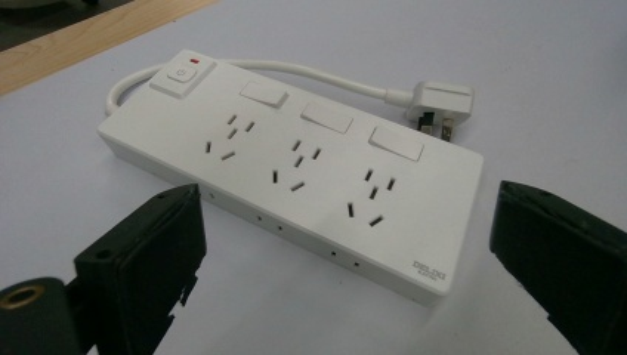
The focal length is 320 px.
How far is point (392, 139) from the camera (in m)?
0.18
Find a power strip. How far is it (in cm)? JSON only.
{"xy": [296, 170], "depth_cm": 17.5}
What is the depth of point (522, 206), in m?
0.08
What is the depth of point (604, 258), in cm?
6.2
